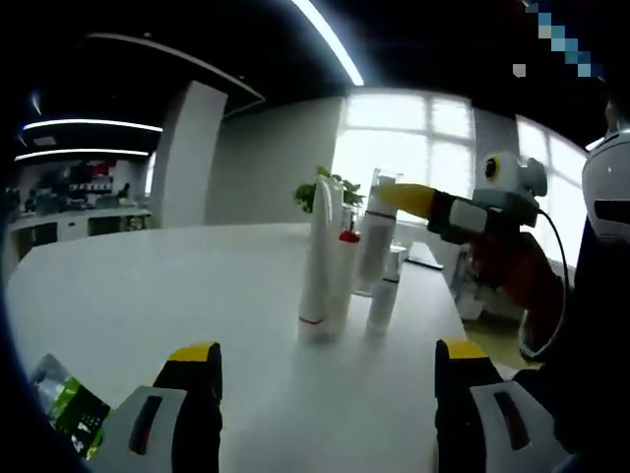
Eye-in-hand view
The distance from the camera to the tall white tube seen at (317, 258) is 20.9 cm.
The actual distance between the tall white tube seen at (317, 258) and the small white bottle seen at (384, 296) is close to 10.5 cm.
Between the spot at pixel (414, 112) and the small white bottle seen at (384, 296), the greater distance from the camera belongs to the spot at pixel (414, 112).
